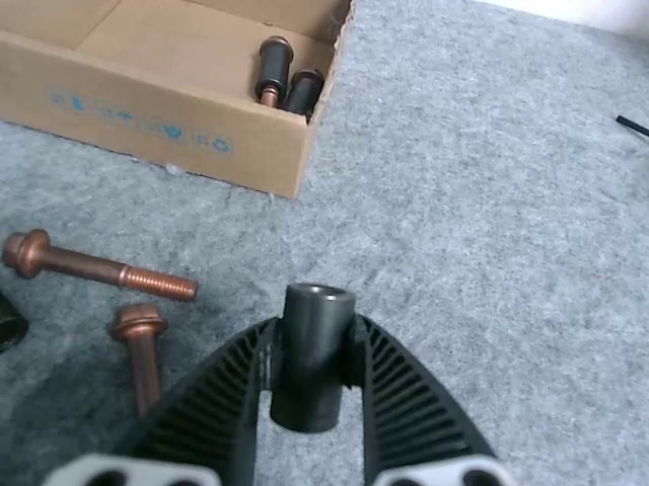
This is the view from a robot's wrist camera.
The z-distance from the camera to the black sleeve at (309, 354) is 12.1cm.
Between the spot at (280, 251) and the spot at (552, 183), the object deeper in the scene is the spot at (552, 183).
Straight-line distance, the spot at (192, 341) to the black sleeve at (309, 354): 8.1cm.
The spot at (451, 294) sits 21.9cm from the camera.
